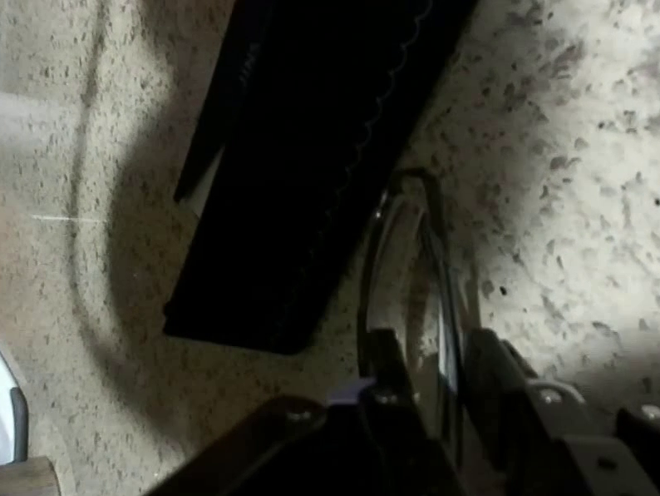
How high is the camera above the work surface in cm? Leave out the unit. 16
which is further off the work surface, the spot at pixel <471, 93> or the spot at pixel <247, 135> spot at pixel <247, 135>
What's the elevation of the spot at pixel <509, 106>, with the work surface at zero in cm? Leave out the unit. 0
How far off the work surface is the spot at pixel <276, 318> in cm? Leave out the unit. 2
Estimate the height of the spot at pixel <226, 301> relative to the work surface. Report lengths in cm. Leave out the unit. 4
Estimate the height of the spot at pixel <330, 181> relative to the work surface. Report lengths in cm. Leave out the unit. 2
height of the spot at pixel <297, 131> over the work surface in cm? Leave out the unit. 4
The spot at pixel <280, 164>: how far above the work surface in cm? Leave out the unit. 4
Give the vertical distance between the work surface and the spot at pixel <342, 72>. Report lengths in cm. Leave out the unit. 3
